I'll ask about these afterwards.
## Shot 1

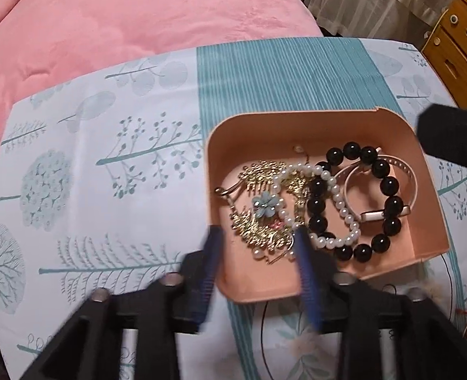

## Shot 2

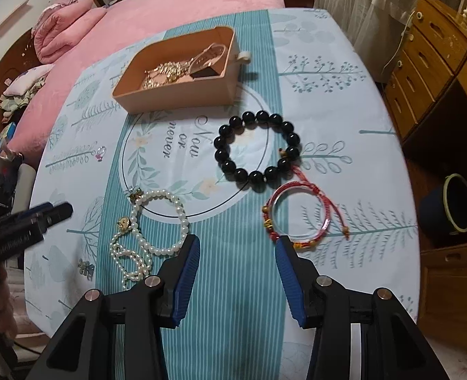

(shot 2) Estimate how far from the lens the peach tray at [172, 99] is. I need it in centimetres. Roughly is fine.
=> Approximately 25 cm.
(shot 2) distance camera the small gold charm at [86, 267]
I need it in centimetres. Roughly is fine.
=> Approximately 22 cm.
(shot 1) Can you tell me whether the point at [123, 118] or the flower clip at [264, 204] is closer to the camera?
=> The flower clip at [264, 204].
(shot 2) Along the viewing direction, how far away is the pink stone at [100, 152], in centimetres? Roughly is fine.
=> Approximately 28 cm.
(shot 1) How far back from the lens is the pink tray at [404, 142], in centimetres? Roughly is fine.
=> Approximately 18 cm.
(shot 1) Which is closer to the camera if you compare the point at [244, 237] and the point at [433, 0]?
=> The point at [244, 237].
